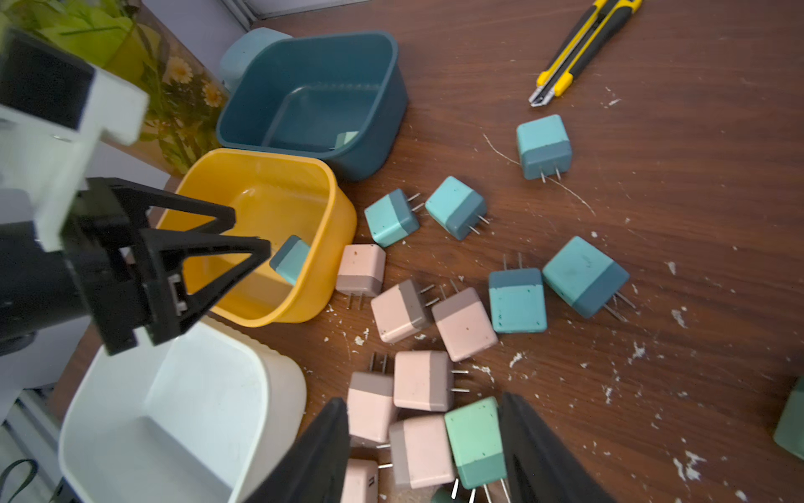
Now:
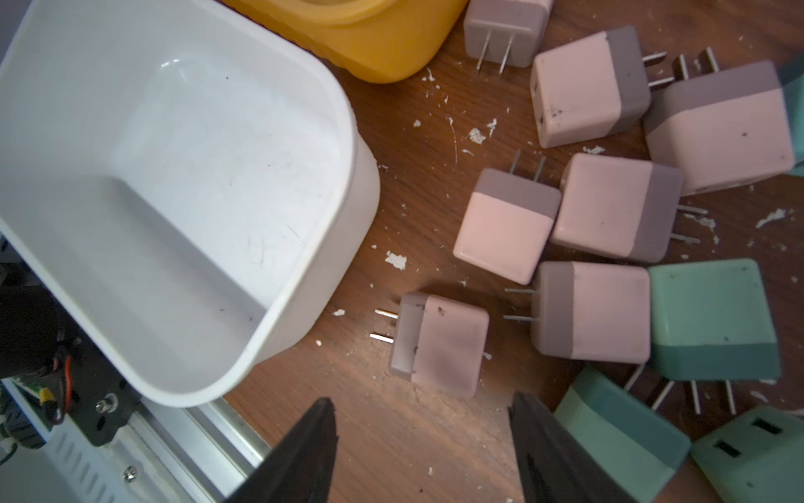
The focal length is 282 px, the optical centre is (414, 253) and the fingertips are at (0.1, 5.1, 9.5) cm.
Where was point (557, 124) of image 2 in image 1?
[385, 337]
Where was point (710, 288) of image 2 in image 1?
[471, 422]
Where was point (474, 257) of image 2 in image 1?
[356, 432]
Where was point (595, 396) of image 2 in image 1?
out of view
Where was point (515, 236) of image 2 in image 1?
[373, 413]
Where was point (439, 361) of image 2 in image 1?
out of view
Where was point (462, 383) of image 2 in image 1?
out of view
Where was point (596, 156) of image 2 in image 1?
[406, 353]
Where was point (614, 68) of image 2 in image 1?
[404, 303]
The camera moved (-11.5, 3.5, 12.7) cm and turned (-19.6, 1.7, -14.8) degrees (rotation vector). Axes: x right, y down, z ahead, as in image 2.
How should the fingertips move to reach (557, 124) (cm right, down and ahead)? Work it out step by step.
Match in image 1: (385, 337)
Lens distortion: small
Without the rotation = (385, 337) rotated by (19.6, -1.7, 14.8) degrees = (370, 228)
Shift in x = 370 − 557 = -187 px
Pixels from centre = 370 − 414 = -44 px
Depth = (focal length × move right − pixels from centre × move ahead) ÷ shift = (282 × (-11.5) − (-44) × 12.7) ÷ (-187) = (-3243 − (-558.8)) ÷ (-187) = -2684.2 ÷ (-187) = 14.4 cm
Right of the camera ≈ 7.4 cm
Down from the camera ≈ -6.1 cm
Offset = (right, down, depth) − fingertips = (7.4, -6.1, 14.4) − (0.1, 5.1, 9.5) = (7.3, -11.2, 4.9) cm
Between the fingers? no
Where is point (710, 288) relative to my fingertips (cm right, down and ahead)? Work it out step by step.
Match in image 1: (471, 422)
Lens distortion: small
Without the rotation = (471, 422) rotated by (19.6, -1.7, 14.8) degrees = (428, 316)
Shift in x = 428 − 710 = -282 px
Pixels from centre = 428 − 414 = 14 px
Depth = (focal length × move right − pixels from centre × move ahead) ÷ shift = (282 × (-11.5) − 14 × 12.7) ÷ (-282) = (-3243 − 177.8) ÷ (-282) = -3420.8 ÷ (-282) = 12.1 cm
Right of the camera = (x − centre x) × depth ÷ focal length = (710 − 414) × 12.1 ÷ 282 = 12.7 cm
Down from the camera = (y − centre y) × depth ÷ focal length = (288 − 253) × 12.1 ÷ 282 = 1.5 cm
Offset = (right, down, depth) − fingertips = (12.7, 1.5, 12.1) − (0.1, 5.1, 9.5) = (12.6, -3.6, 2.6) cm
Between the fingers? no
